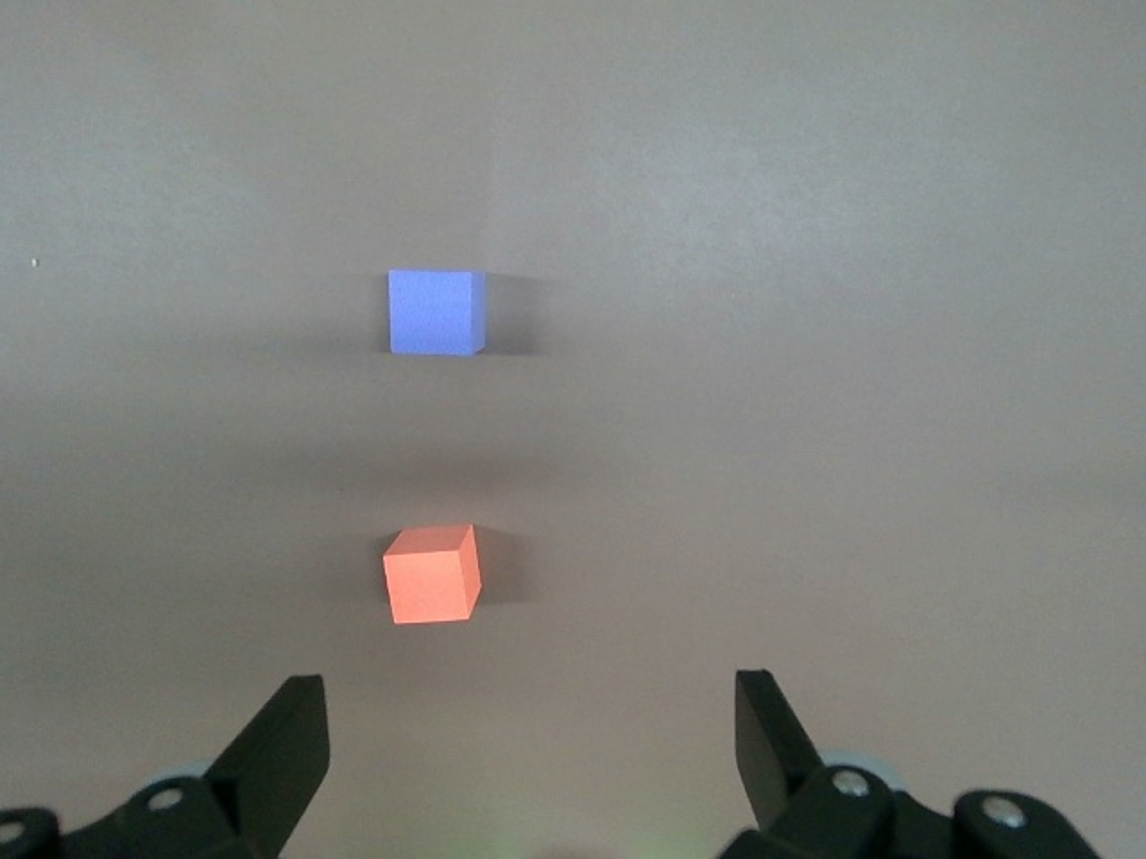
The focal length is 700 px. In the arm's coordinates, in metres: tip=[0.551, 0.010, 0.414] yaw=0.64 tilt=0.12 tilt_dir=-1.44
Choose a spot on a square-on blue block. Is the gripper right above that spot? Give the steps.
Square-on blue block: pixel (436, 305)
Going straight down, the gripper lands at: (589, 393)
Error right in the image ≈ -0.107 m
Error up in the image ≈ 0.074 m
Image right, in the arm's axes = (cos(yaw), sin(yaw)) = (cos(0.64), sin(0.64)) = (0.802, 0.597)
Image up, in the arm's axes = (-sin(yaw), cos(yaw)) = (-0.597, 0.802)
Move = error right × image right + error up × image up = -0.107 × (0.802, 0.597) + 0.074 × (-0.597, 0.802) = (-0.130, -0.005) m
New position = tip + move = (0.551, 0.010) + (-0.130, -0.005) = (0.421, 0.005) m
Distance to move = √((-0.130)² + (-0.005)²) = 0.130 m
Lined up (within 0.02 m)? 0.130 ≥ 0.02, so no
